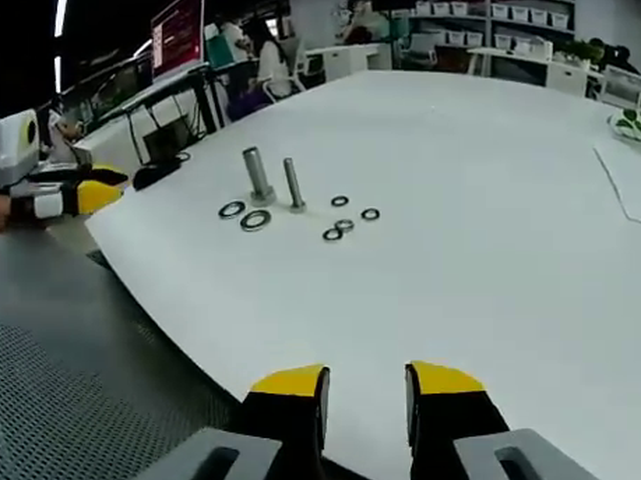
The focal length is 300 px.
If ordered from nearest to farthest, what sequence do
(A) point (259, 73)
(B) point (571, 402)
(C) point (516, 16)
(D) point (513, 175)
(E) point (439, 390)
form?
1. (E) point (439, 390)
2. (B) point (571, 402)
3. (D) point (513, 175)
4. (A) point (259, 73)
5. (C) point (516, 16)

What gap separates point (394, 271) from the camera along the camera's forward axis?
0.752ft

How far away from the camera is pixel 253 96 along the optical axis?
2235mm

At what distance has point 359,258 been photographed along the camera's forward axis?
24.8 centimetres

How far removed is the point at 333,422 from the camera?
0.481ft

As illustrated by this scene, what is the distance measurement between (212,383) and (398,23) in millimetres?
4586

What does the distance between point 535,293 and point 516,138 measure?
346mm

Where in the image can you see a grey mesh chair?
[57, 433]

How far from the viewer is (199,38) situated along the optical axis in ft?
1.919

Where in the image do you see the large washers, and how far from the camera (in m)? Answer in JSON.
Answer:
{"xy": [257, 219], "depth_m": 0.326}

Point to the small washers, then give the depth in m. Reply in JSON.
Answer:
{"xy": [340, 200], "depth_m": 0.325}

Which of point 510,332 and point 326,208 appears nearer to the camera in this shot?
point 510,332

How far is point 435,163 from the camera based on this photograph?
358 millimetres

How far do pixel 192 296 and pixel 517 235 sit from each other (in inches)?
12.10

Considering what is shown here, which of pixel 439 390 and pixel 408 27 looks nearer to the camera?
pixel 439 390

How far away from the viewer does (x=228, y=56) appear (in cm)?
163.8

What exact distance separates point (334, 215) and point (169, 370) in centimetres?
21.6

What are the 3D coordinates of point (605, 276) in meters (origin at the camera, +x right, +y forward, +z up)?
(0.246, 0.164, -0.034)

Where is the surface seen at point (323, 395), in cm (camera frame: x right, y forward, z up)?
(0.0, 9.2, -5.4)

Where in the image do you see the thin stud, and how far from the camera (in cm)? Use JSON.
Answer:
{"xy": [293, 182], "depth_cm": 30.4}

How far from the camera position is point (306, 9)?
14.267ft

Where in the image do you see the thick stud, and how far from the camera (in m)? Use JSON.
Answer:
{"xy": [257, 172], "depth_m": 0.329}
